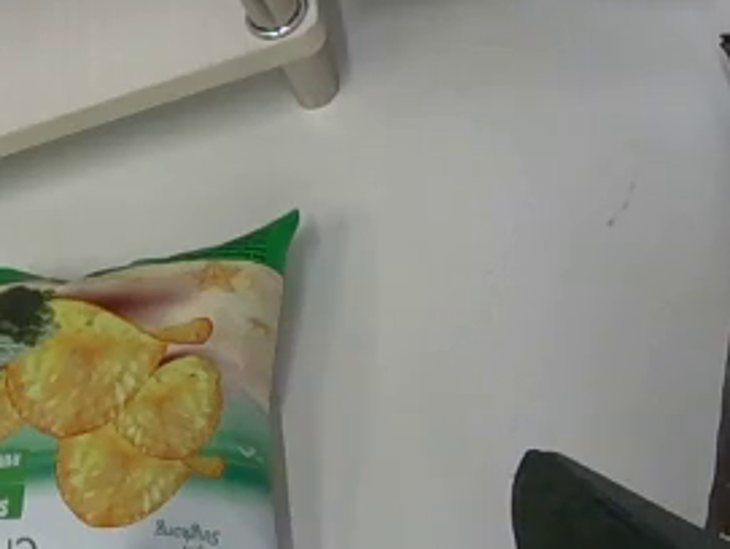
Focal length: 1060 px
<question>Please tell me the depth of the spot at pixel (x=397, y=512) as seen from the camera.</question>
<answer>approx. 456 millimetres</answer>
<question>what depth is the spot at pixel (x=693, y=235) at</question>
<answer>approx. 479 millimetres</answer>
<question>I'd like to know the distance between the spot at pixel (x=693, y=235) and the spot at pixel (x=397, y=512).</question>
<answer>approx. 175 millimetres</answer>
<question>For this image, determine the depth of the spot at pixel (x=424, y=213).</question>
<answer>approx. 515 millimetres</answer>
<question>How far is it from the spot at pixel (x=171, y=114) over to the spot at pixel (x=674, y=1)?</question>
<answer>approx. 261 millimetres</answer>
<question>Estimate how far the spot at pixel (x=540, y=337) lies from the spot at pixel (x=321, y=313) in the physical scene.</question>
<answer>approx. 102 millimetres</answer>
<question>Quick one: depth of the spot at pixel (x=540, y=337)?</question>
<answer>approx. 475 millimetres</answer>
<question>I'd like the distance from the camera to the spot at pixel (x=321, y=313).</question>
<answer>approx. 505 millimetres</answer>
